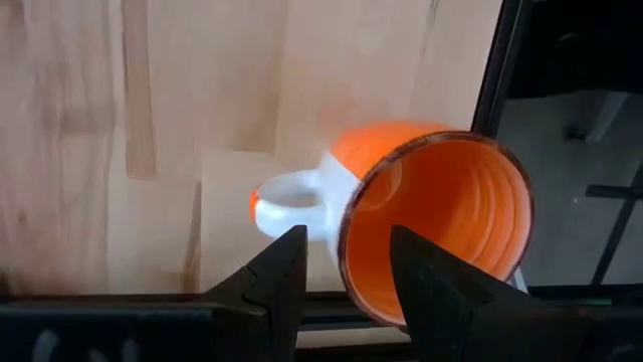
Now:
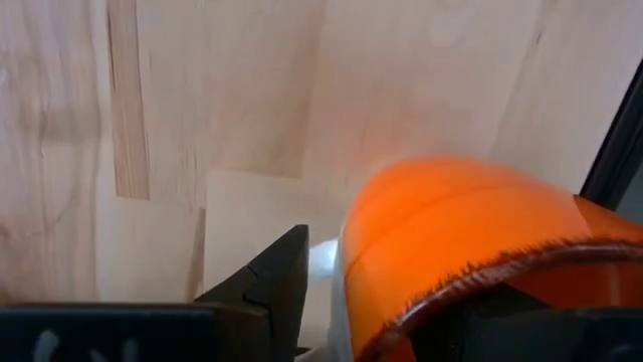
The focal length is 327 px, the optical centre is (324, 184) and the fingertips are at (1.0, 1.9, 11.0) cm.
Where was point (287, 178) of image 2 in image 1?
[264, 153]
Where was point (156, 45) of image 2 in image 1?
[162, 57]
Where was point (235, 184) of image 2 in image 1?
[224, 160]
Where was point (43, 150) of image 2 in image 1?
[63, 142]
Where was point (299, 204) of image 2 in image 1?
[274, 173]
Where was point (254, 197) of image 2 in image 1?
[240, 170]
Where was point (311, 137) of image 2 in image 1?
[281, 121]
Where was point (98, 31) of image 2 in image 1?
[115, 47]
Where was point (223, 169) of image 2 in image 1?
[214, 148]
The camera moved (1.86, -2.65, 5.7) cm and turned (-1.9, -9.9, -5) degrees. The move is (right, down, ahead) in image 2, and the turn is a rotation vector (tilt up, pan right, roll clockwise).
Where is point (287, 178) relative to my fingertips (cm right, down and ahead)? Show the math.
Match in image 1: (264, 153)
Lens distortion: small
Corrected for the turn = (264, 153) rotated by (1.9, 9.9, 5) degrees = (324, 140)
Shift in y = 140 - 178 = -38 px
Pixels from centre = 140 - 184 = -44 px
Depth = (focal length * move down - pixels from centre * move ahead) / shift = (327 * (-2.65) - (-44) * 5.7) / (-38) = (-866.55 - (-250.8)) / (-38) = -615.75 / (-38) = 16.2 cm
Right of the camera = (x - centre x) * depth / focal length = (287 - 324) * 16.2 / 327 = -1.8 cm
Down from the camera = (y - centre y) * depth / focal length = (178 - 184) * 16.2 / 327 = -0.3 cm
Offset = (right, down, depth) - fingertips = (-1.8, -0.3, 16.2) - (1.0, 1.9, 11.0) = (-2.8, -2.2, 5.2) cm
Between the fingers? no
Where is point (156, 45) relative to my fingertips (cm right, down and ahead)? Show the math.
Match in image 1: (162, 57)
Lens distortion: small
Corrected for the turn = (162, 57) rotated by (1.9, 9.9, 5) degrees = (237, 42)
Shift in x = 237 - 156 = 81 px
Pixels from centre = 237 - 324 = -87 px
Depth = (focal length * move right - pixels from centre * move ahead) / shift = (327 * 1.86 - (-87) * 5.7) / 81 = (608.22 - (-495.9)) / 81 = 1104.12 / 81 = 13.6 cm
Right of the camera = (x - centre x) * depth / focal length = (156 - 324) * 13.6 / 327 = -7.0 cm
Down from the camera = (y - centre y) * depth / focal length = (45 - 184) * 13.6 / 327 = -5.8 cm
Offset = (right, down, depth) - fingertips = (-7.0, -5.8, 13.6) - (1.0, 1.9, 11.0) = (-8.0, -7.7, 2.6) cm
Between the fingers? no
